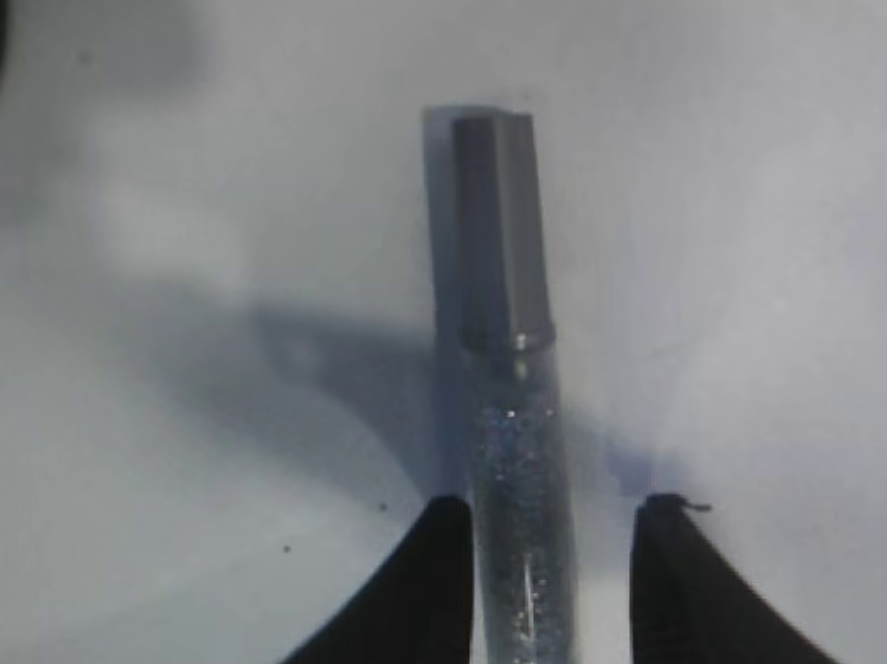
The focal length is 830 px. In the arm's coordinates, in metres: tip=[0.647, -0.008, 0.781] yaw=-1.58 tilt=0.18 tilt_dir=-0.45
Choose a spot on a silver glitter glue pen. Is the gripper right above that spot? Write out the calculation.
Silver glitter glue pen: at (514, 468)
Spot straight below the gripper: (551, 540)
Error right in the picture: about -0.006 m
Error up in the picture: about 0.012 m
Picture right, in the arm's axes = (cos(yaw), sin(yaw)) = (cos(-1.58), sin(-1.58)) = (-0.009, -1.000)
Picture up, in the arm's axes = (-sin(yaw), cos(yaw)) = (1.000, -0.009)
Move = error right * picture right + error up * picture up = -0.006 * (-0.009, -1.000) + 0.012 * (1.000, -0.009) = (0.012, 0.006) m
New position = tip + move = (0.647, -0.008) + (0.012, 0.006) = (0.659, -0.002) m
Length of the move = sqrt(0.012^2 + 0.006^2) = 0.013 m
Lined up (within 0.02 m)? 0.013 < 0.02, so yes
